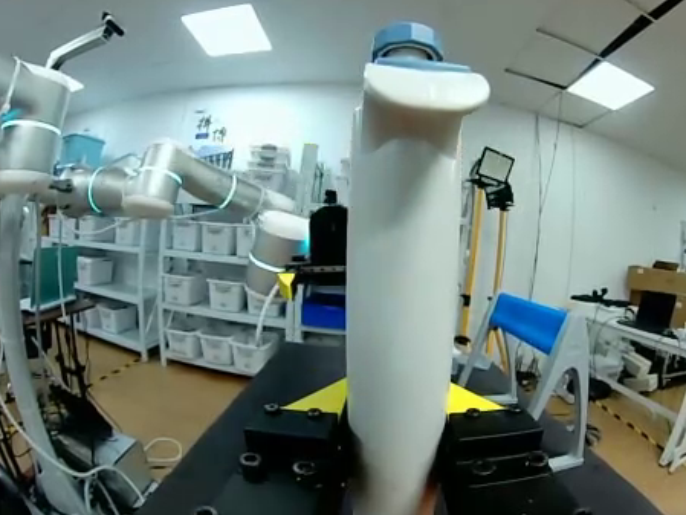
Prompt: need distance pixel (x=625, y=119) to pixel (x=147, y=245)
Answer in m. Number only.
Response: 4.584

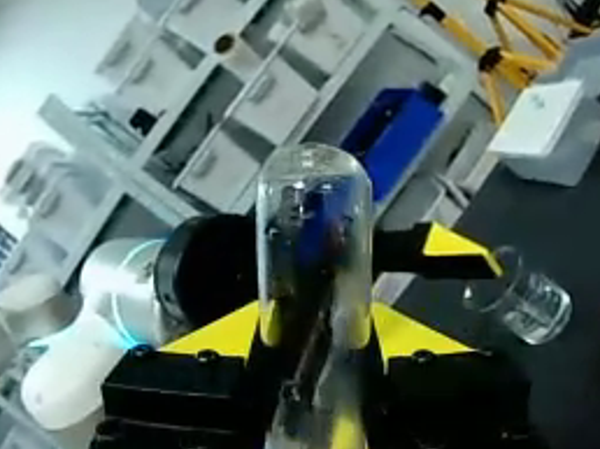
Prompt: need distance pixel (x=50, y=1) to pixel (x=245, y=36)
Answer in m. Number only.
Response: 1.121

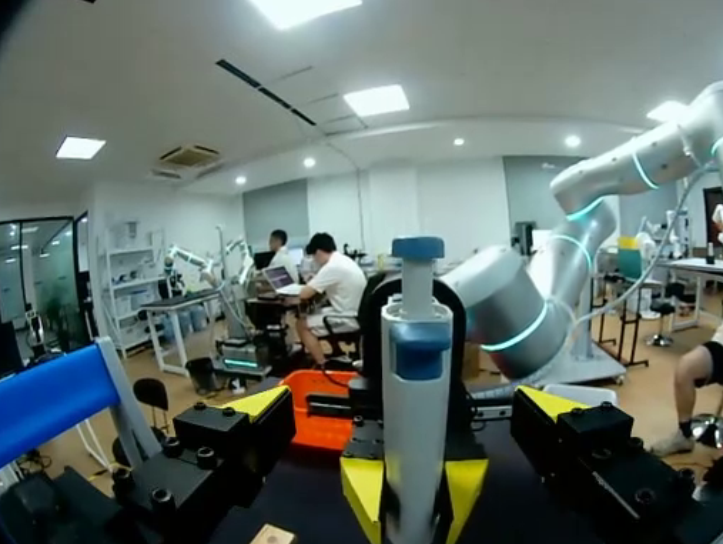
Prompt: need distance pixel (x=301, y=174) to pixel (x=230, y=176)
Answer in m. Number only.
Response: 1.377

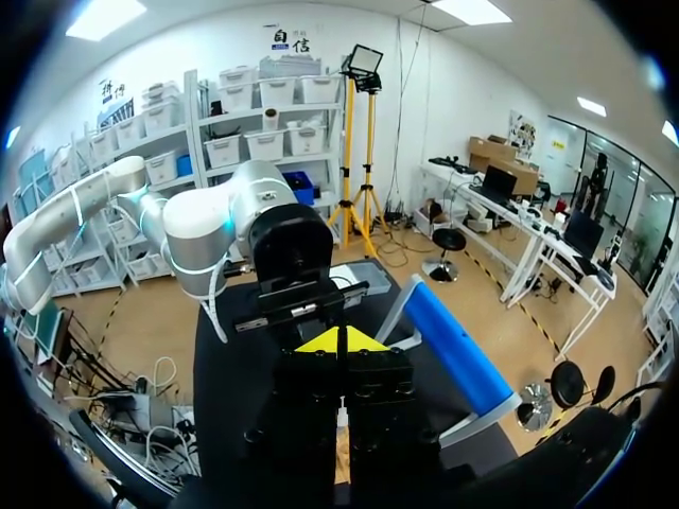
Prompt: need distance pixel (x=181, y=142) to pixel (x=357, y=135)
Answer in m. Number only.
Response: 1.773

